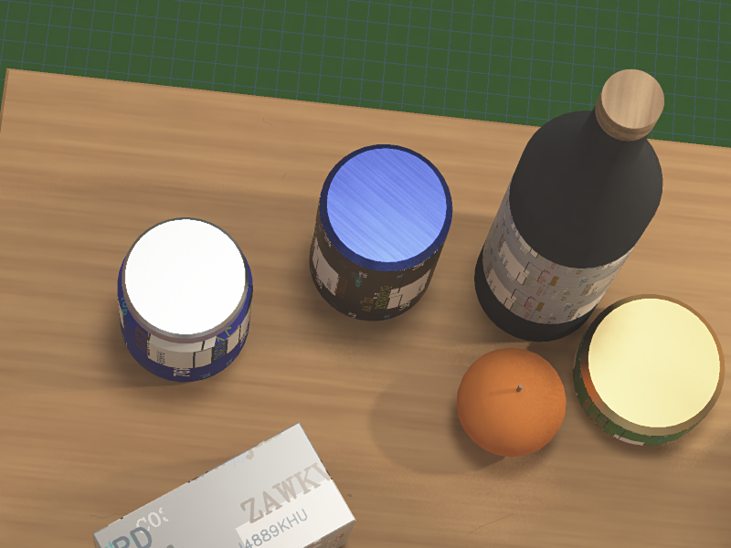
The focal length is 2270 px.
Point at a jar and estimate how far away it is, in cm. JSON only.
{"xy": [185, 300], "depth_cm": 123.8}
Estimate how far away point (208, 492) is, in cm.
123.1
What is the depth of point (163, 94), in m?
1.372
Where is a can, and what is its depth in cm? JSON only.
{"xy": [648, 369], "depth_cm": 130.9}
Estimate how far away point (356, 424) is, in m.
1.322
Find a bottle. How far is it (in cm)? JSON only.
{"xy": [573, 212], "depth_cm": 115.1}
